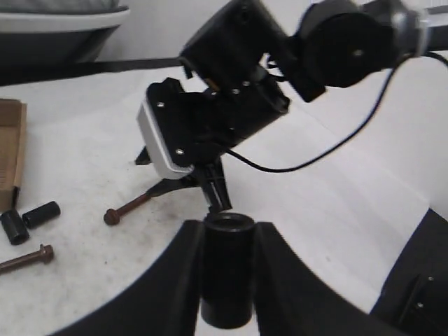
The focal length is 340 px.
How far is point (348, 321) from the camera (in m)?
0.06
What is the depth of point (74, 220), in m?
0.37
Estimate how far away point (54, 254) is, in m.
0.34
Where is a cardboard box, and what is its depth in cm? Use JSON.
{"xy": [12, 111], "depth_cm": 42.8}
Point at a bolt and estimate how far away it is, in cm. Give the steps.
Location: (113, 216)
Edges: (105, 222), (142, 194)
Apparent size = √((142 − 105)² + (222 − 194)²) = 46 px
Physical size ≈ 5.5 cm
Distance from the camera = focal length × physical size ÷ apparent size = 340 × 5.5 ÷ 46 = 40.7 cm
